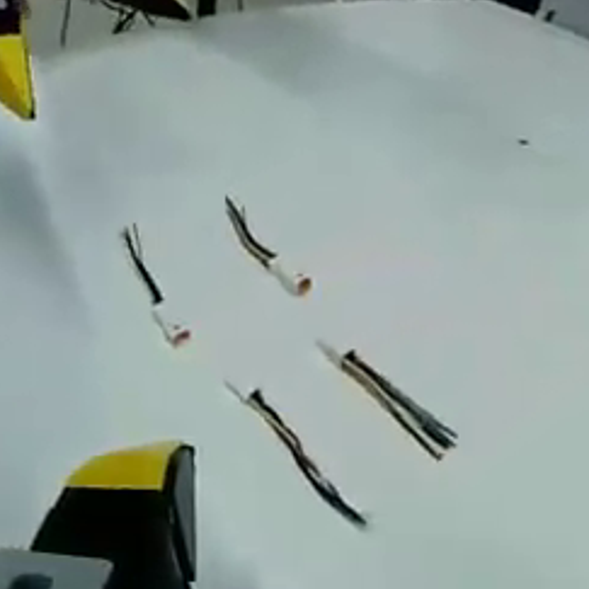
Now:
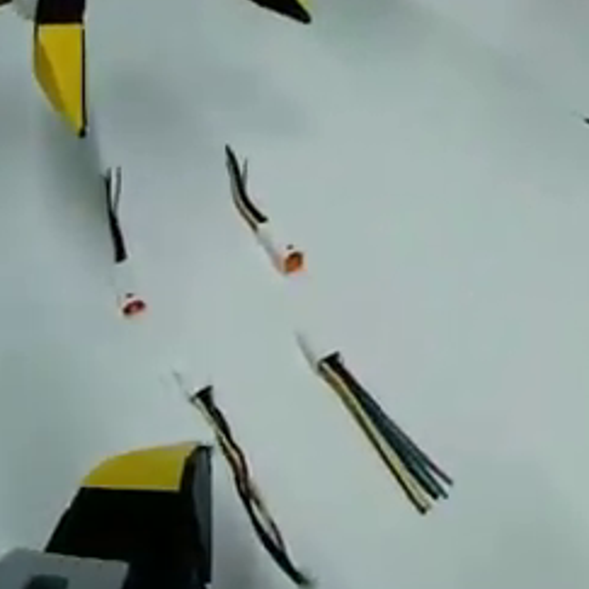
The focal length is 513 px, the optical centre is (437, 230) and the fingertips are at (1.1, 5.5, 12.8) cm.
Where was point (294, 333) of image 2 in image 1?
[316, 341]
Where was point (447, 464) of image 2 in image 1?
[452, 423]
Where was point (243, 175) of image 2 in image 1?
[245, 220]
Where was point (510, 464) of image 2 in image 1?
[508, 425]
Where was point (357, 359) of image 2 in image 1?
[368, 352]
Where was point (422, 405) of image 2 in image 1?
[435, 383]
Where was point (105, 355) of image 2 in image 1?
[162, 376]
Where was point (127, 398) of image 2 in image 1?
[190, 406]
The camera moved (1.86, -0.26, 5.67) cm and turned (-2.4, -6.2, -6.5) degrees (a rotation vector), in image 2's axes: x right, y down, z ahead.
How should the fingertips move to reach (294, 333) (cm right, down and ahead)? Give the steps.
Match in image 1: (316, 341)
Lens distortion: small
With the camera's turn undone = (316, 341) rotated by (2.4, 6.2, 6.5) degrees = (364, 306)
Disparity in x = 364 − 294 = 70 px
Pixels from centre = 364 − 437 = -73 px
Depth = (focal length × move right − pixels from centre × move ahead) ÷ disparity = (513 × 1.86 − (-73) × 5.67) ÷ 70 = (954.18 − (-413.91)) ÷ 70 = 1368.09 ÷ 70 = 19.5 cm
Right of the camera ≈ -5.7 cm
Down from the camera ≈ 4.1 cm
Offset = (right, down, depth) − fingertips = (-5.7, 4.1, 19.5) − (1.1, 5.5, 12.8) = (-6.8, -1.4, 6.7) cm
Would the fingertips close on that exact spot? no
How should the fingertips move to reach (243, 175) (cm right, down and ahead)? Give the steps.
Match in image 1: (245, 220)
Lens distortion: small
With the camera's turn undone = (245, 220) rotated by (2.4, 6.2, 6.5) degrees = (309, 181)
Disparity in x = 309 − 243 = 66 px
Pixels from centre = 309 − 437 = -128 px
Depth = (focal length × move right − pixels from centre × move ahead) ÷ disparity = (513 × 1.86 − (-128) × 5.67) ÷ 66 = (954.18 − (-725.76)) ÷ 66 = 1679.94 ÷ 66 = 25.5 cm
Right of the camera ≈ -10.2 cm
Down from the camera ≈ -2.9 cm
Offset = (right, down, depth) − fingertips = (-10.2, -2.9, 25.5) − (1.1, 5.5, 12.8) = (-11.3, -8.4, 12.7) cm
Would the fingertips close on that exact spot? no
